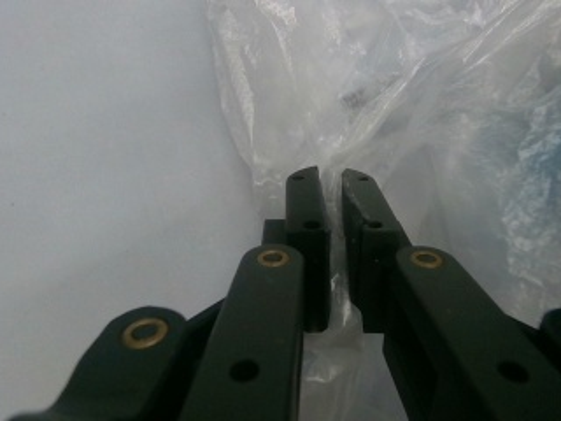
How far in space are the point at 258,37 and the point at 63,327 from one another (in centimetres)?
10.4

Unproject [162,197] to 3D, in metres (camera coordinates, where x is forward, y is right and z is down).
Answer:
(0.117, -0.036, -0.004)

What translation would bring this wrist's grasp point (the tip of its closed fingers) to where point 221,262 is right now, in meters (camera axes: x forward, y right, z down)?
(0.000, -0.033, 0.013)

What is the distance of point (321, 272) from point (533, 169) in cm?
7.6

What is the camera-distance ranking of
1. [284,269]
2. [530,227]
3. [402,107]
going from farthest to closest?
[402,107] > [530,227] > [284,269]

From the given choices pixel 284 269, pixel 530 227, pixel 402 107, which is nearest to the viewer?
pixel 284 269

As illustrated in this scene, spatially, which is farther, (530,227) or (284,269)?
(530,227)

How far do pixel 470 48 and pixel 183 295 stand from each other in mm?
127

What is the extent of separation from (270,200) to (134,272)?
0.043 m

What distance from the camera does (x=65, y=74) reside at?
133 millimetres

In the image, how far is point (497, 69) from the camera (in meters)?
0.127

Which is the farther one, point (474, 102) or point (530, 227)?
point (474, 102)

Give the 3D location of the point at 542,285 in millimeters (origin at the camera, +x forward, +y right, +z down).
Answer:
(98, 70, 20)

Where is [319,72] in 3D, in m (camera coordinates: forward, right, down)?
(0.126, 0.013, -0.046)

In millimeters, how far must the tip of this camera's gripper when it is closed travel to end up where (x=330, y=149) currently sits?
20

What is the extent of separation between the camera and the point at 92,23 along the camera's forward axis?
14.2cm

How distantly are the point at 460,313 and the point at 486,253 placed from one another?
0.052 m

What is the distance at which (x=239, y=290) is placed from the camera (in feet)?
0.216

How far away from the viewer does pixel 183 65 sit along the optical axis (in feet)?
0.453

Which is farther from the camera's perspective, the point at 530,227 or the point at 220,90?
the point at 220,90

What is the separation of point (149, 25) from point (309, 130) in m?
0.078

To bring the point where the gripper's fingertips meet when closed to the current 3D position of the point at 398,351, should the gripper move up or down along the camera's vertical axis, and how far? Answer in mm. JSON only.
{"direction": "down", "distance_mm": 26}

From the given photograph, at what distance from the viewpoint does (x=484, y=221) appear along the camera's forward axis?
0.102 meters

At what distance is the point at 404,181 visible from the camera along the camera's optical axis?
0.111 m

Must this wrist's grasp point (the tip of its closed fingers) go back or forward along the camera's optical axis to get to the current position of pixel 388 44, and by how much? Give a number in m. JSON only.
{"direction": "forward", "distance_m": 0.023}

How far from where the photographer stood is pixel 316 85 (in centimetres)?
12.4

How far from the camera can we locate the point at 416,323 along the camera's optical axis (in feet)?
0.205
